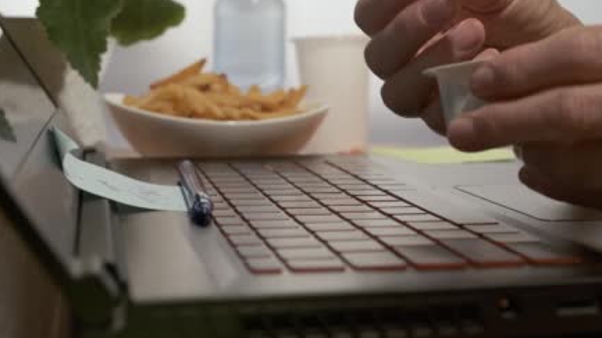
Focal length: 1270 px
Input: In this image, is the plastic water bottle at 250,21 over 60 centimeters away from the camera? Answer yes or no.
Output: Yes.
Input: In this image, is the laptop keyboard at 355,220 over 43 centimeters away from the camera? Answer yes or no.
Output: Yes.
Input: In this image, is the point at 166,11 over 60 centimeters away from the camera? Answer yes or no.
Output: Yes.
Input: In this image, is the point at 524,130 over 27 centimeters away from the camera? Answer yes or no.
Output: Yes.
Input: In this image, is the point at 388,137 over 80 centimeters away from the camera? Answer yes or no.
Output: Yes.
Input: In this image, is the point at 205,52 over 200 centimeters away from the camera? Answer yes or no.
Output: No.
